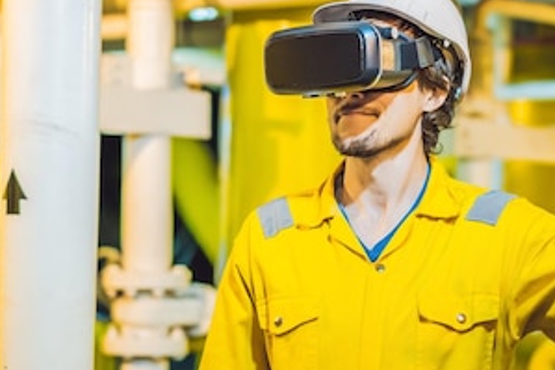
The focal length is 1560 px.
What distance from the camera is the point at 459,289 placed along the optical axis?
2385mm

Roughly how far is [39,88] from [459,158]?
2.29 meters

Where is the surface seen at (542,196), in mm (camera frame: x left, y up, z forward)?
(-996, -41, 5818)

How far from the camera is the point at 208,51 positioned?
5.72 metres

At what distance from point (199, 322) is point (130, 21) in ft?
2.69

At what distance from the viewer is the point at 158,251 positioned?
4107 millimetres

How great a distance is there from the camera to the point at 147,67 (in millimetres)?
4115

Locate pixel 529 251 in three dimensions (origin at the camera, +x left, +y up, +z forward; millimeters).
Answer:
(-391, -103, 2400)

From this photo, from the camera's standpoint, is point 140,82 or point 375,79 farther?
point 140,82

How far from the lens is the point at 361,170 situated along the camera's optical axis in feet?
8.11

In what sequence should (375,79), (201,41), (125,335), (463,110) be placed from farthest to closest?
1. (201,41)
2. (463,110)
3. (125,335)
4. (375,79)

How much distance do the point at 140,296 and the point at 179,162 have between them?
1.99m

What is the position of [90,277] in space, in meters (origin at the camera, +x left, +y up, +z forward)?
(0.32, -0.16, 2.68)

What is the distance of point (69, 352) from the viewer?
2.64 m

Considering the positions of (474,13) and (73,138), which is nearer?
(73,138)

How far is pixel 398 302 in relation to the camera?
2.39 m

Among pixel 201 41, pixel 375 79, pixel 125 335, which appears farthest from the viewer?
pixel 201 41

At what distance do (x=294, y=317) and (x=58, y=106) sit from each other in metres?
0.55

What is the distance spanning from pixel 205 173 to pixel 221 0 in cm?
183

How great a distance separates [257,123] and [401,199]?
1883 mm

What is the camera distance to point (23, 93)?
2.62 metres

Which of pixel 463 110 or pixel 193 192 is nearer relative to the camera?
pixel 463 110

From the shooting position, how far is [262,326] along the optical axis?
2.48 m
